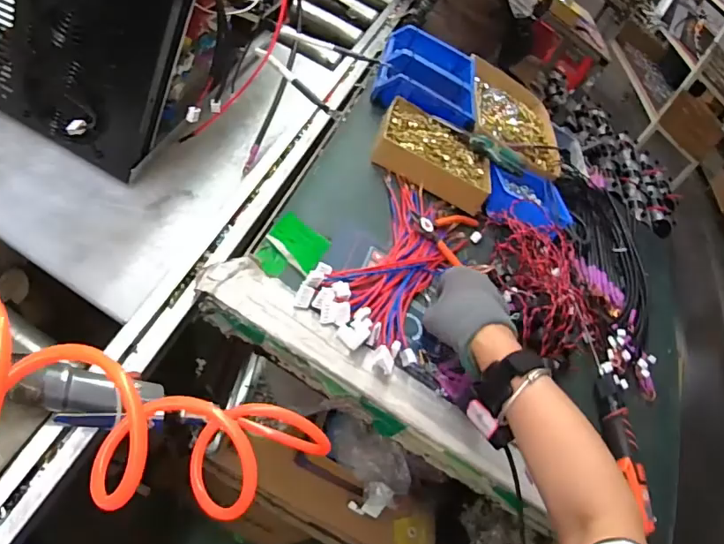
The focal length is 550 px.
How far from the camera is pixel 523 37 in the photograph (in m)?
1.291

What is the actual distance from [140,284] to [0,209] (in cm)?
17.1

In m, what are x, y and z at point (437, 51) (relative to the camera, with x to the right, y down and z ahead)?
(0.166, -0.404, 0.969)

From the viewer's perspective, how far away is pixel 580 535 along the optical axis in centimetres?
34.7

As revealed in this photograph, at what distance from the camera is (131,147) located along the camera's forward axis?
1.693ft

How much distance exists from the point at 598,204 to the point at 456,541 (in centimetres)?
67.0

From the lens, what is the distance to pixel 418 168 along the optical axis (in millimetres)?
740

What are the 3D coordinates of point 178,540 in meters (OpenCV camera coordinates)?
(-0.334, 0.544, 0.952)

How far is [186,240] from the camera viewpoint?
0.547 meters

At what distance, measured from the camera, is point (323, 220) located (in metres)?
0.627

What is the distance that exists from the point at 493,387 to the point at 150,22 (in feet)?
1.418

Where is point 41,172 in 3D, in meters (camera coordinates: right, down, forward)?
(-0.339, -0.111, 0.504)

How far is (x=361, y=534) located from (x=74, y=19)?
2.784 feet

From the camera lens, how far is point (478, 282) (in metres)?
0.534

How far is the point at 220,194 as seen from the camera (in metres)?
0.610

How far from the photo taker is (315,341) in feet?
1.733
